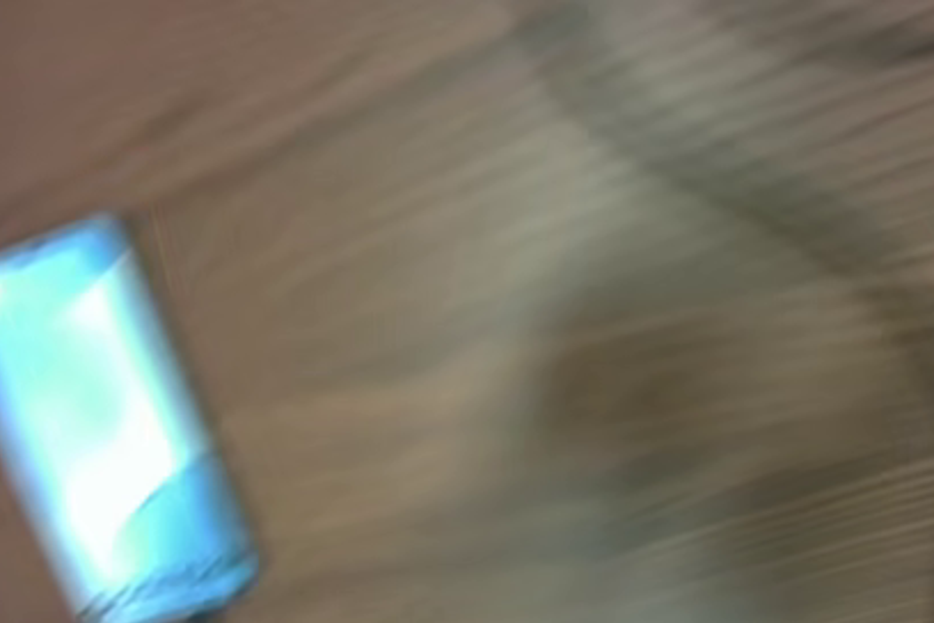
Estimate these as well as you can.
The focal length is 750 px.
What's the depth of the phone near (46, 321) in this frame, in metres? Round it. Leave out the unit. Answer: 0.29
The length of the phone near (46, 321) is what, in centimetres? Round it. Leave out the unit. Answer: 17
